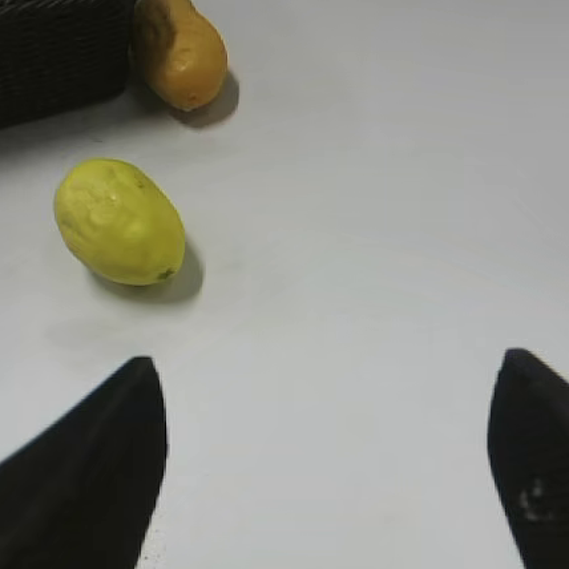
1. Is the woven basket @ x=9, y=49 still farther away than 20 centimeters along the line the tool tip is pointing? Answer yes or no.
Yes
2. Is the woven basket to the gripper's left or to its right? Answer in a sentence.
I'd say left.
